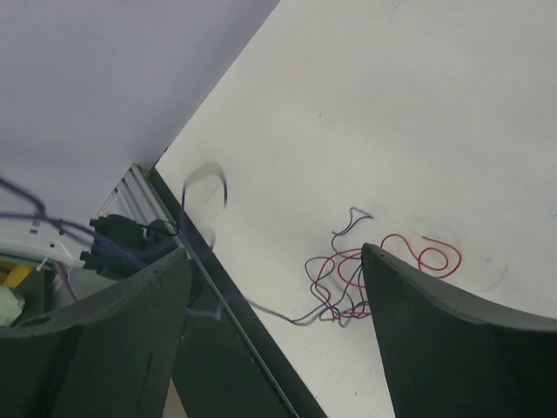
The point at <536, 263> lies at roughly 0.304 meters from the camera.
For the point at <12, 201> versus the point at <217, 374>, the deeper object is the point at <12, 201>.
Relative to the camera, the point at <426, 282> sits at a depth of 0.099 meters.
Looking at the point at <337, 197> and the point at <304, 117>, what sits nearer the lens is the point at <337, 197>.
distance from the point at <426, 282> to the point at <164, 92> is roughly 0.747 meters
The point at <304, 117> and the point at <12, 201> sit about 0.608 meters from each other.
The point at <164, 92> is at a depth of 0.727 meters.
